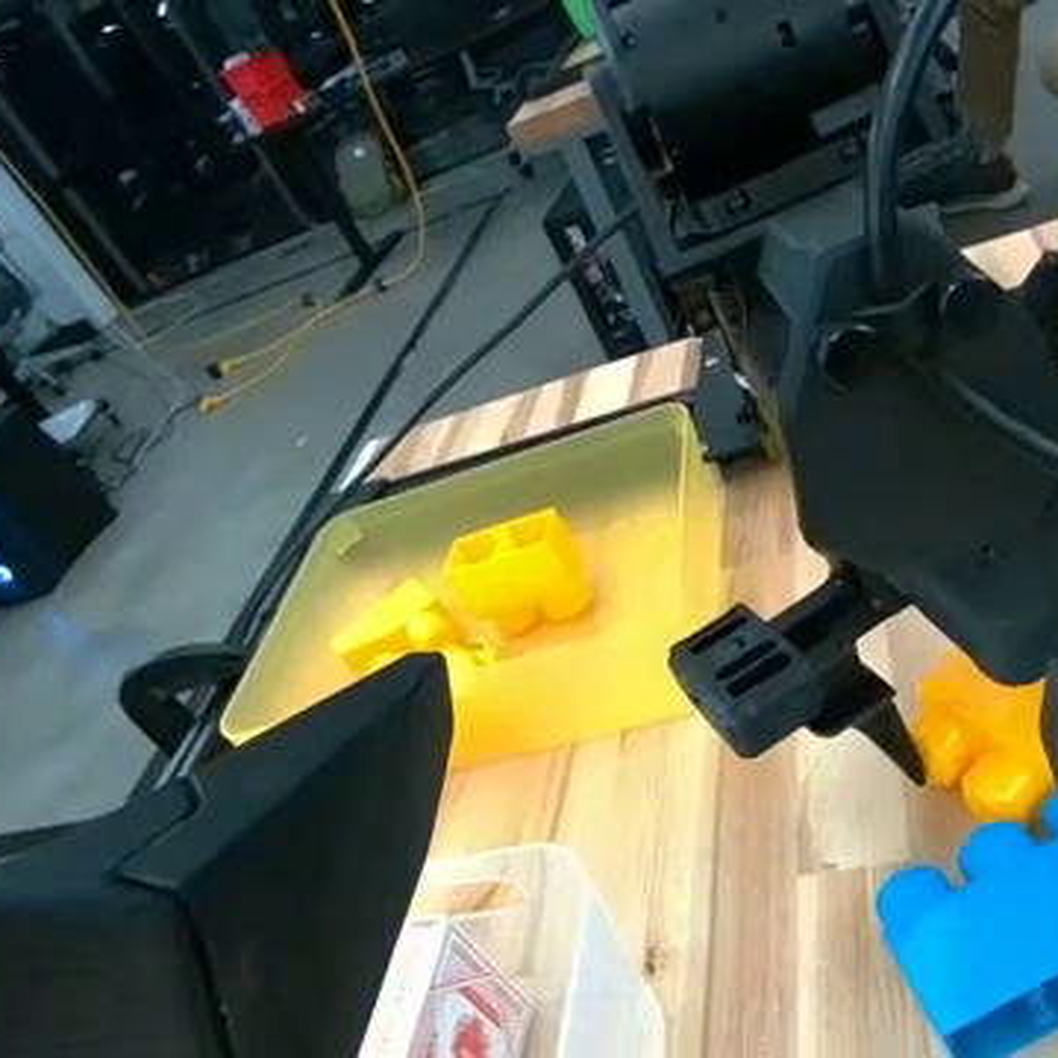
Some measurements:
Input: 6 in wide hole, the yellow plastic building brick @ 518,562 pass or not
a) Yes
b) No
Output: a
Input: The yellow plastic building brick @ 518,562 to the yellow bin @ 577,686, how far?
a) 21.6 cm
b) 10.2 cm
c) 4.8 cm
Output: b
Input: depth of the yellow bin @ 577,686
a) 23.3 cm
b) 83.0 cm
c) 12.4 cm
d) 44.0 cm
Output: d
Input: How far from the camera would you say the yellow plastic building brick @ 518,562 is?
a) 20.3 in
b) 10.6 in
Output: a
